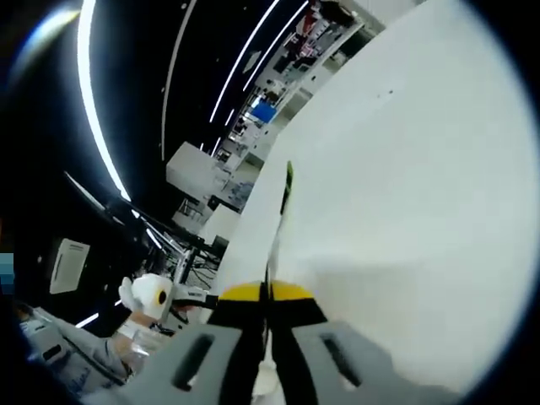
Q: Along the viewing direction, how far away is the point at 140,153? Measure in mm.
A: 2827
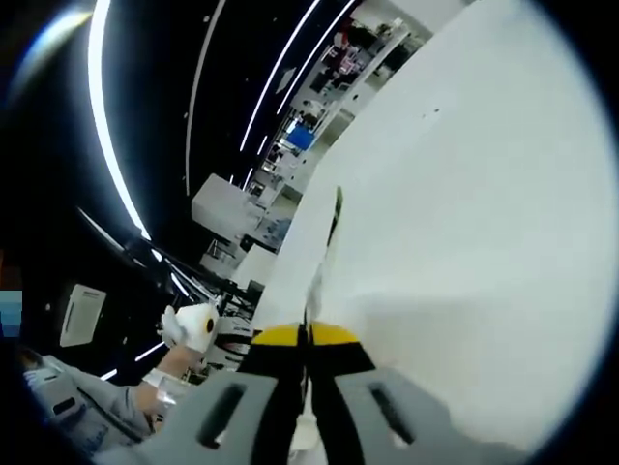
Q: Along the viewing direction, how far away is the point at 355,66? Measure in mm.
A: 2674
